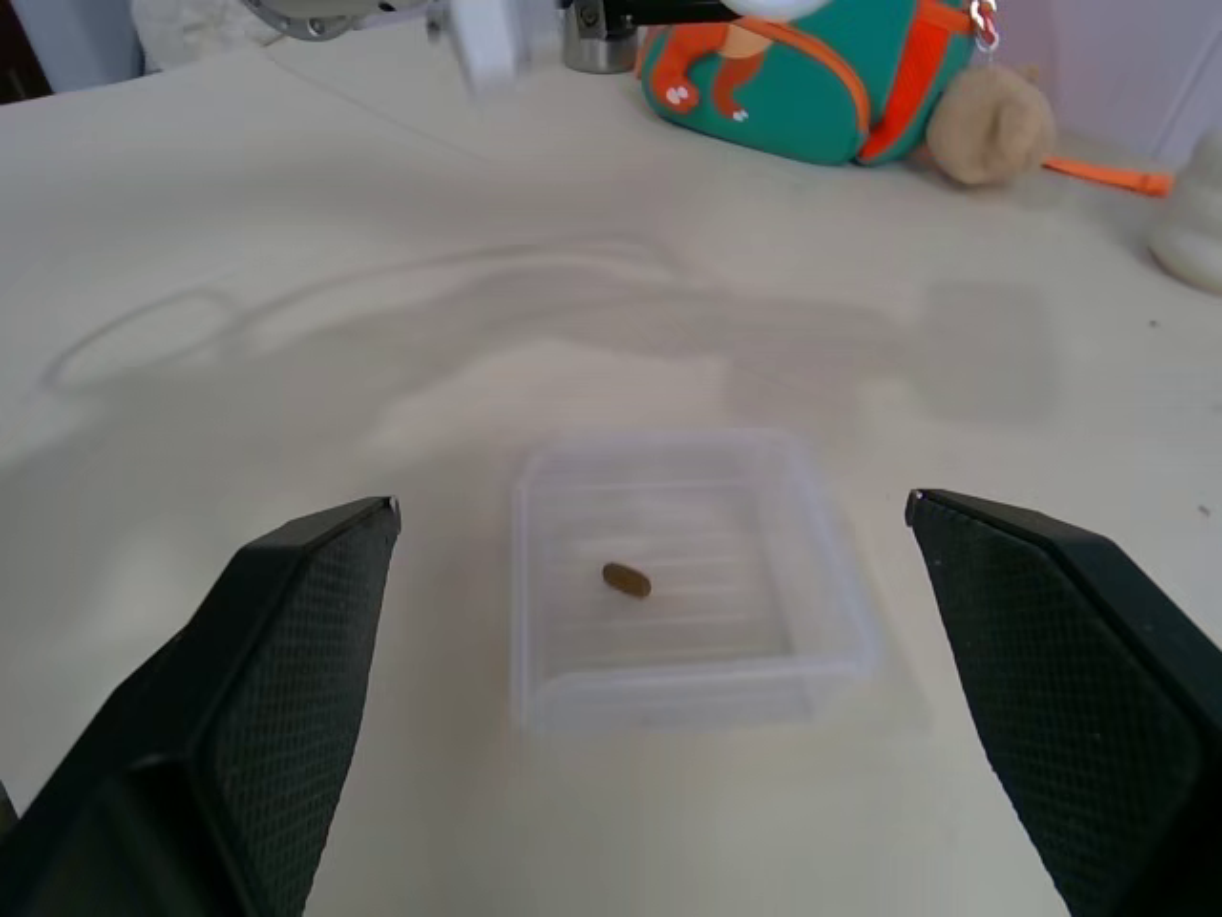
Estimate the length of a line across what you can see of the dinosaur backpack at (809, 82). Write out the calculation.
True size ~ 23.2 cm
Edges: (642, 82), (949, 82)
Apparent size = 949 - 642 = 307 px
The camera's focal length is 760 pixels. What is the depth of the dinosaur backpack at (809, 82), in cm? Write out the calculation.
Depth = focal length * true size / apparent size = 760 * 23.2 / 307 = 57.4 cm
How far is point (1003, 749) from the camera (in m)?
0.080
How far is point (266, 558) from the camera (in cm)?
7.4
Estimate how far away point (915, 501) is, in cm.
10.2
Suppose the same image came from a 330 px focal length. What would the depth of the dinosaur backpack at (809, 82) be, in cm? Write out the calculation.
Depth = focal length * true size / apparent size = 330 * 23.2 / 307 = 24.9 cm
